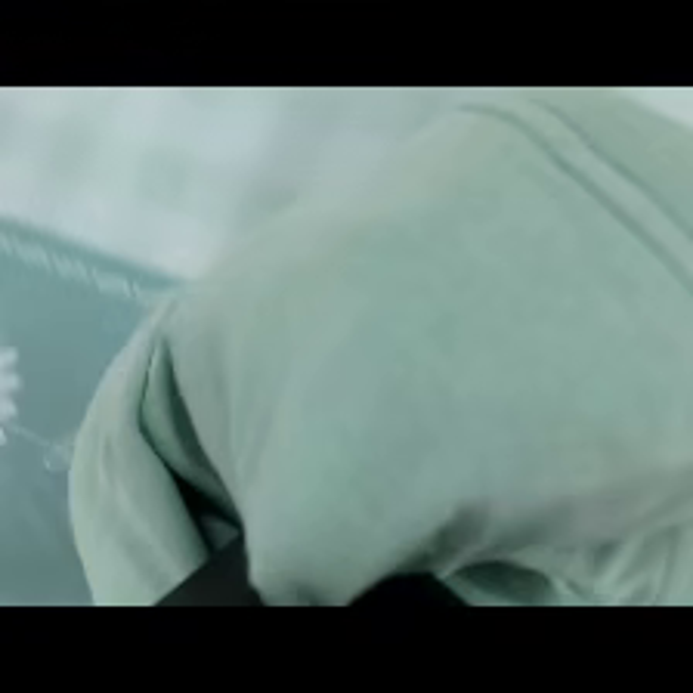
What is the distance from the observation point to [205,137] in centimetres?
45.0

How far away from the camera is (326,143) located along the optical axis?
425 mm

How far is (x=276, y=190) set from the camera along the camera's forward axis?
43.0 cm

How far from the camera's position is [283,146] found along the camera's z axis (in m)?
0.433

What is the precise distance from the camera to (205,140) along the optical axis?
44.9cm

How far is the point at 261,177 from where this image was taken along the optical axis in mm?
434

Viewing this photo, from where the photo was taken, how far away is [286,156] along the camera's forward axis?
1.416 feet

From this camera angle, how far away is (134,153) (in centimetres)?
46.1

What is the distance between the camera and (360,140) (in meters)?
0.419
